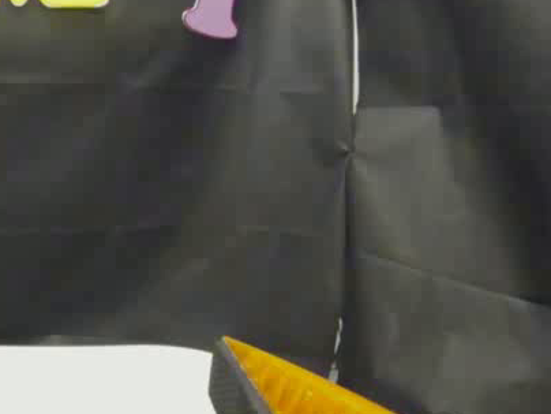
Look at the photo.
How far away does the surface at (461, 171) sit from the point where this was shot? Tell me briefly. It's about 32.4 inches away.
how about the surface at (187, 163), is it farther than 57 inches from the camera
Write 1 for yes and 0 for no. 0
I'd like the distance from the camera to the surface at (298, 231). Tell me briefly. I'd say 46.3 inches.
